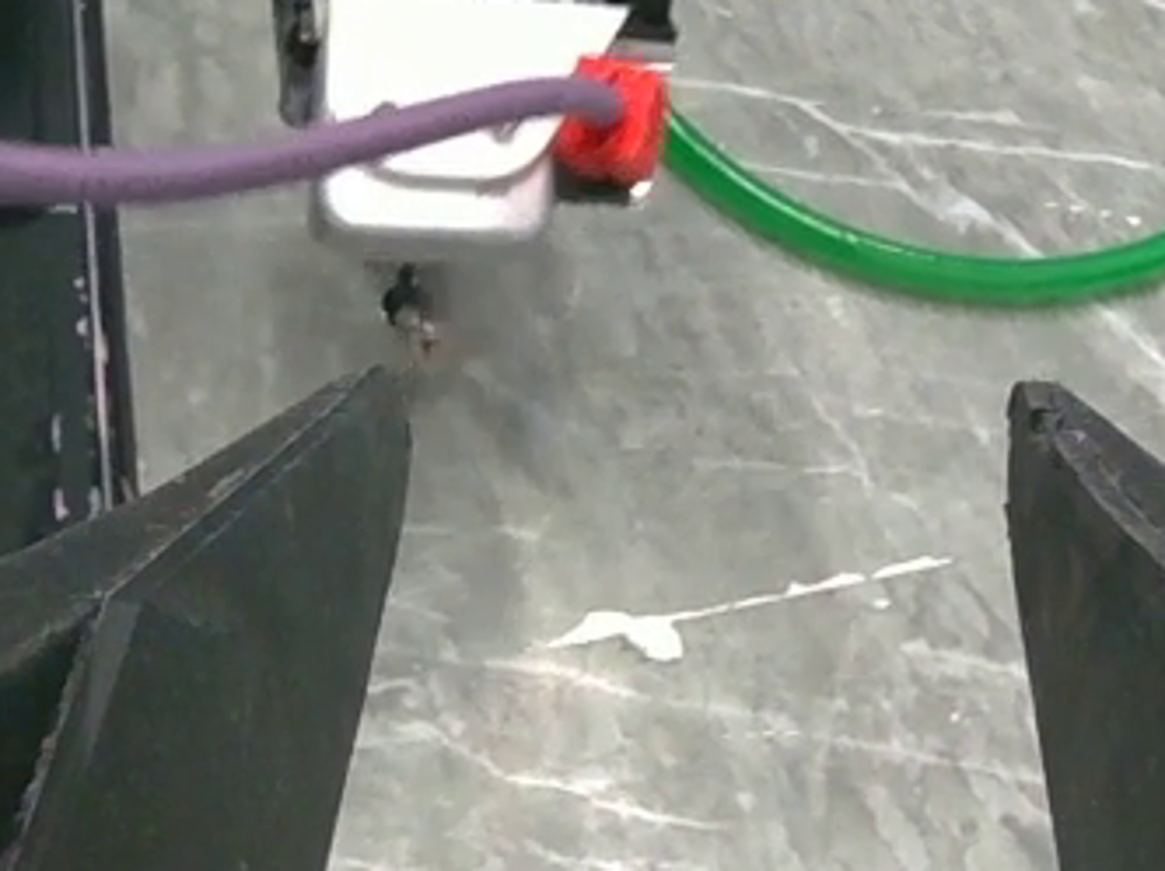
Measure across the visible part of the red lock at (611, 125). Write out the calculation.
True span: about 2.4 cm
Edge pixels: (603, 186), (621, 58)
Apparent span = sqrt((621 - 603)^2 + (186 - 58)^2) = 129 px
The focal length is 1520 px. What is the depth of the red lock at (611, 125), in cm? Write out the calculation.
Depth = focal length * true span / apparent span = 1520 * 2.4 / 129 = 28.3 cm
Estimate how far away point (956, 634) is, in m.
0.431
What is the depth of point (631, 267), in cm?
47.1
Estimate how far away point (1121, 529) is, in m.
0.101
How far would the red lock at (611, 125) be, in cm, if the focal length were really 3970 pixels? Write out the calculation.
Depth = focal length * true span / apparent span = 3970 * 2.4 / 129 = 73.9 cm
